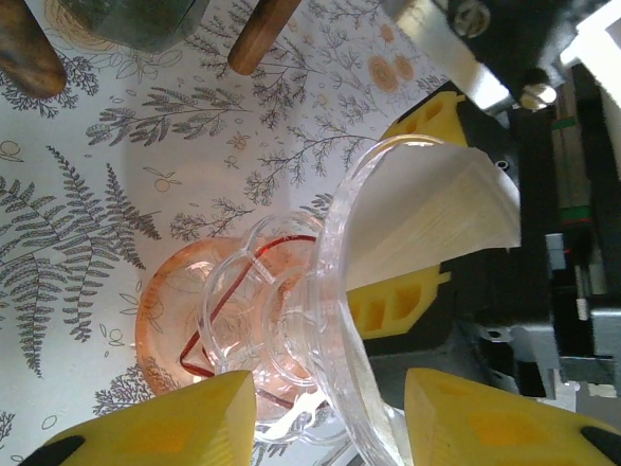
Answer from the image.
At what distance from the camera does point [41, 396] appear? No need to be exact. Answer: about 0.19 meters
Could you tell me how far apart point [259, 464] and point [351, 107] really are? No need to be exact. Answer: about 0.28 meters
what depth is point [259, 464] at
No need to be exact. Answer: about 0.24 meters
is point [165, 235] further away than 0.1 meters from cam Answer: yes
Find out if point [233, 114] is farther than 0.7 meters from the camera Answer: no
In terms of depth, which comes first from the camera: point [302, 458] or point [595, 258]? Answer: point [595, 258]
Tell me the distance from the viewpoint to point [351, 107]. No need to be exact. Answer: about 0.36 meters
